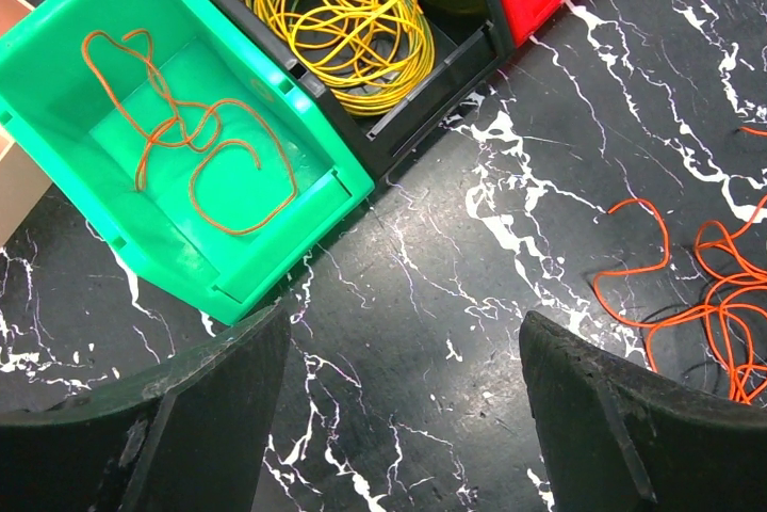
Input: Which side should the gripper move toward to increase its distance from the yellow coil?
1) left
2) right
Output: 2
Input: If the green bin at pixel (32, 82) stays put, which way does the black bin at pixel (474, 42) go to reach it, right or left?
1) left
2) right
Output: 1
